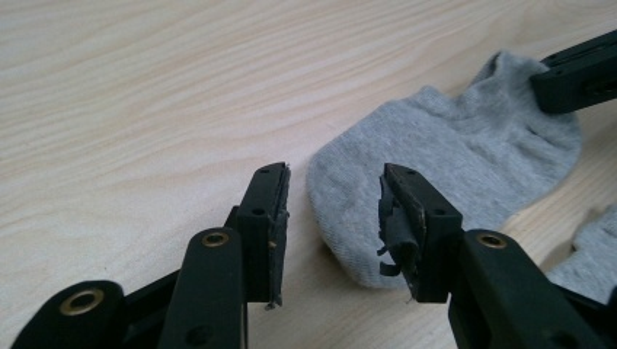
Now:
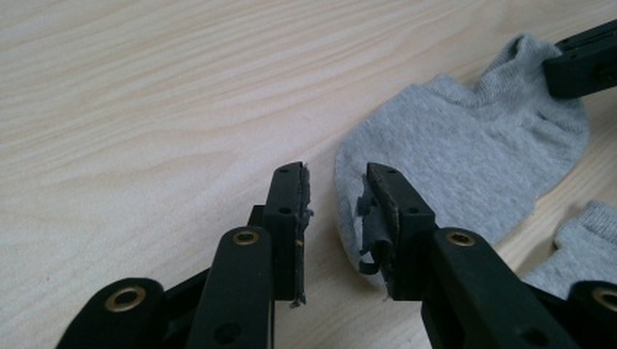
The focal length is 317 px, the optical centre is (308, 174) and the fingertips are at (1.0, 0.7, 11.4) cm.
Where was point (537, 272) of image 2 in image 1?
[555, 272]
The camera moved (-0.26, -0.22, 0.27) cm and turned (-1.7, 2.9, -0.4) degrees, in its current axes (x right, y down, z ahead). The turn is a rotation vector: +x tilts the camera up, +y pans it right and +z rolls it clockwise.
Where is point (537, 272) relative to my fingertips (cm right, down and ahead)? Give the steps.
Match in image 1: (555, 272)
Lens distortion: small, but the point shifts too little to triangulate reliably
Depth ≈ 11.6 cm
Right of the camera = (x - centre x) × depth / focal length = (537 - 308) × 11.6 / 317 = 8.4 cm
Down from the camera = (y - centre y) × depth / focal length = (272 - 174) × 11.6 / 317 = 3.6 cm
Offset = (right, down, depth) - fingertips = (8.4, 3.6, 11.6) - (1.0, 0.7, 11.4) = (7.4, 2.9, 0.2) cm
Between the fingers? no
